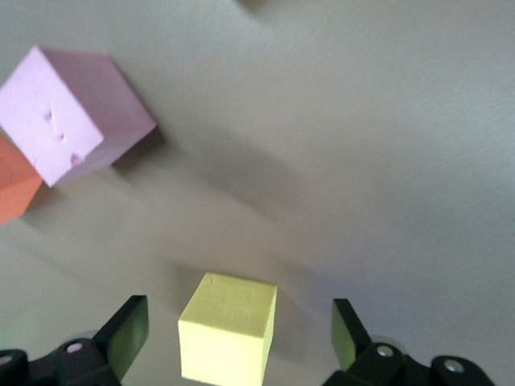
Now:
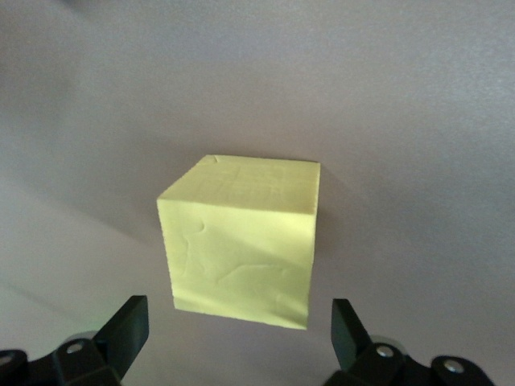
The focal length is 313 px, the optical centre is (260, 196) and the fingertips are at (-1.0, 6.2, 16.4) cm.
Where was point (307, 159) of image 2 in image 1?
[269, 282]
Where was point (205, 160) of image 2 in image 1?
[206, 279]
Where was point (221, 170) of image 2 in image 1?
[215, 291]
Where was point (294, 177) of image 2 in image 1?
[258, 301]
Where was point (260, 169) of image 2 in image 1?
[238, 291]
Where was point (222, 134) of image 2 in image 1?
[217, 261]
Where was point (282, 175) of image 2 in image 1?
[251, 299]
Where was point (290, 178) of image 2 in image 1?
[255, 302]
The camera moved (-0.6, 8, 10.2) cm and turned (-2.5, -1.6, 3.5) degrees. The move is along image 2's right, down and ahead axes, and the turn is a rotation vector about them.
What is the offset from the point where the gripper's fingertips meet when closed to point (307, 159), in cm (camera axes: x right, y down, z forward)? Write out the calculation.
In image 1: (269, 282)
Lens distortion: small
With the camera's turn undone = (269, 282) rotated by (2.5, 1.6, -3.5) degrees = (282, 267)
Shift in y = 267 - 159 = 108 px
Pixels from centre = 267 - 196 = 71 px
Depth = (focal length * move down - pixels from centre * move ahead) / shift = (313 * 8 - 71 * 10.2) / 108 = (2504 - 724.2) / 108 = 1779.8 / 108 = 16.5 cm
Right of the camera = (x - centre x) * depth / focal length = (307 - 260) * 16.5 / 313 = 2.5 cm
Down from the camera = (y - centre y) * depth / focal length = (159 - 196) * 16.5 / 313 = -2.0 cm
From the fingertips = (right, down, depth) - fingertips = (2.5, -2.0, 16.5) - (-1.0, 6.2, 16.4) = (3.5, -8.2, 0.1) cm
Would the fingertips close on that exact spot? no
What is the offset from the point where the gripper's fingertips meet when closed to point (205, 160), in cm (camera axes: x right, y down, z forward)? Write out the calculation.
In image 1: (206, 279)
Lens distortion: small
With the camera's turn undone = (206, 279) rotated by (2.5, 1.6, -3.5) degrees = (220, 267)
Shift in y = 267 - 160 = 107 px
Pixels from centre = 267 - 196 = 71 px
Depth = (focal length * move down - pixels from centre * move ahead) / shift = (313 * 8 - 71 * 10.2) / 107 = (2504 - 724.2) / 107 = 1779.8 / 107 = 16.6 cm
Right of the camera = (x - centre x) * depth / focal length = (205 - 260) * 16.6 / 313 = -2.9 cm
Down from the camera = (y - centre y) * depth / focal length = (160 - 196) * 16.6 / 313 = -1.9 cm
From the fingertips = (right, down, depth) - fingertips = (-2.9, -1.9, 16.6) - (-1.0, 6.2, 16.4) = (-1.9, -8.1, 0.2) cm
Would the fingertips close on that exact spot? no
